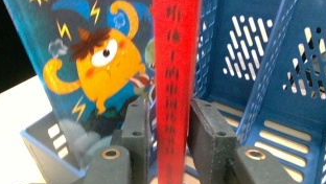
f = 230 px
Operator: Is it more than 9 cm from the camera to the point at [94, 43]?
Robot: Yep.
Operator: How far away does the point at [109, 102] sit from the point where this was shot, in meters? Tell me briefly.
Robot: The point at [109, 102] is at a depth of 0.257 m.
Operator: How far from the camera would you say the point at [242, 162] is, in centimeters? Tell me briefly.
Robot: The distance between the lens and the point at [242, 162] is 6.9 cm.
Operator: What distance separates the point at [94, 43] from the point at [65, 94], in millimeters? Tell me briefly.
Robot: Between the point at [94, 43] and the point at [65, 94], the distance is 59 mm.
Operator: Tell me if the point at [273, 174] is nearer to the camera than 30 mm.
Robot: Nope.
